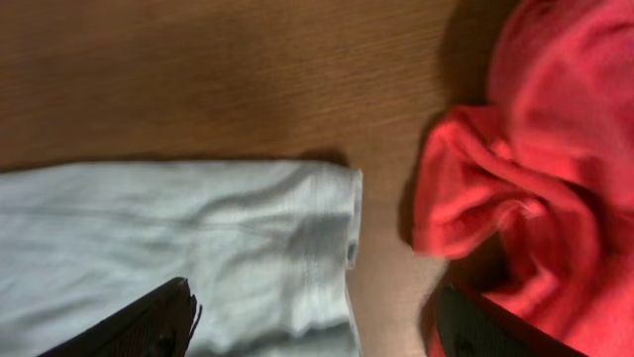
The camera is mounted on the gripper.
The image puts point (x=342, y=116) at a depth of 0.170 m.
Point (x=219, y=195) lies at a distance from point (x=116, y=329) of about 0.111 m.
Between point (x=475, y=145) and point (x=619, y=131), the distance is 0.053 m.
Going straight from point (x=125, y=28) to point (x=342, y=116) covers 0.121 m.
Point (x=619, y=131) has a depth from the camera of 0.129 m.
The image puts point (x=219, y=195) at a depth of 0.171 m.
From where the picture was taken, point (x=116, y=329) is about 0.062 m away.
